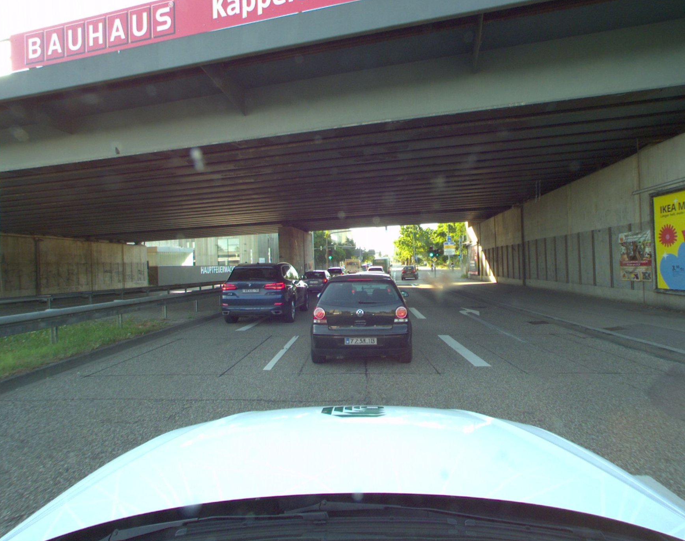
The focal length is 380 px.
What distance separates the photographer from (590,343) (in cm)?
739

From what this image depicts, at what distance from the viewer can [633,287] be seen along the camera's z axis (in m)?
11.6

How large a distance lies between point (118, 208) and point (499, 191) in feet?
65.6

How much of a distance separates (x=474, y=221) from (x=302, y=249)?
52.0 feet

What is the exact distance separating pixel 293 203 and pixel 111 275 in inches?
1039

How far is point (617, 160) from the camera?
529 inches

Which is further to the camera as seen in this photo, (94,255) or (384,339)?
(94,255)

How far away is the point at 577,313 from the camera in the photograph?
10173 mm

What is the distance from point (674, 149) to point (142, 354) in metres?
13.4

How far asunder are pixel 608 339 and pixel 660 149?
6220mm

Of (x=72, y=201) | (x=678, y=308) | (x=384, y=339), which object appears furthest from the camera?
(x=72, y=201)

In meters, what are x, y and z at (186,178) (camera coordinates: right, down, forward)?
(-5.91, -3.43, 14.39)

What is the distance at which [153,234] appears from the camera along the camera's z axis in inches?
1378

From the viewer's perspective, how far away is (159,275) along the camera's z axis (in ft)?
153

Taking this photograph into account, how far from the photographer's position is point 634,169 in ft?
37.2

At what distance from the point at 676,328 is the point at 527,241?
13.3 metres

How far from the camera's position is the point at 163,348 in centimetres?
763

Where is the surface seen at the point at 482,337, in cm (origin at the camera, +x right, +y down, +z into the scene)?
(300, 141, 817)

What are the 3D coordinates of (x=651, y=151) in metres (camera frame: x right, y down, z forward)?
(8.72, -3.33, 10.59)

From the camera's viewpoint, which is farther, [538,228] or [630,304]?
[538,228]

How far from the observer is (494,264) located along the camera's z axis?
26.8 metres

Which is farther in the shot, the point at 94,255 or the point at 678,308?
the point at 94,255

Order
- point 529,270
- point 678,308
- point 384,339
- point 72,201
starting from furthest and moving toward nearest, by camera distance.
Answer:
point 529,270
point 72,201
point 678,308
point 384,339
